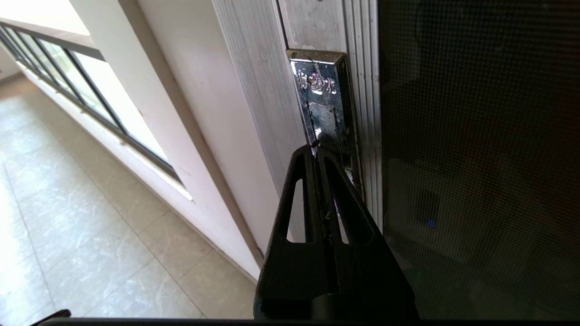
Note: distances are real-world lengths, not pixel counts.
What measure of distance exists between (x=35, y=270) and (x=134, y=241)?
29.88 inches

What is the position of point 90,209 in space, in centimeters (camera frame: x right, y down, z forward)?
(-164.1, 36.9, 235.7)

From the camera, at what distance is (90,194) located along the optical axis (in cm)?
248.9

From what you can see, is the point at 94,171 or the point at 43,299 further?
the point at 94,171

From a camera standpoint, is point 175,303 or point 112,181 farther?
point 112,181

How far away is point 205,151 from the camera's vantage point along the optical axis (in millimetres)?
799

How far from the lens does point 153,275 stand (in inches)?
69.96

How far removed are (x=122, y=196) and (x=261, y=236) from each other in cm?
190.6

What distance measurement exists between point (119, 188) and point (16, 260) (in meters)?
0.83

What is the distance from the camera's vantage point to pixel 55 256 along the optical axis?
2091 millimetres

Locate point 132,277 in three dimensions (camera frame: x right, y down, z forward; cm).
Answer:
(-99.5, 70.4, 180.4)

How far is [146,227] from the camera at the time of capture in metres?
2.07

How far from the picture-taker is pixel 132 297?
5.619 ft

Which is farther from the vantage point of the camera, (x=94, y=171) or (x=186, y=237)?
(x=94, y=171)

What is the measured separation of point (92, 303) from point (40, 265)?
68.3 centimetres

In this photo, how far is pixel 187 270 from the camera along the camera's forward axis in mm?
1733

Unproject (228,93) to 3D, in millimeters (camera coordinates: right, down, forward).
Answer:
(-120, -133, 543)

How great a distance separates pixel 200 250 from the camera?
1806 mm

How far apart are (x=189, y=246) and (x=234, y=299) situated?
0.51m

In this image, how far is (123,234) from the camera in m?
2.08

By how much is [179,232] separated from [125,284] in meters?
0.42
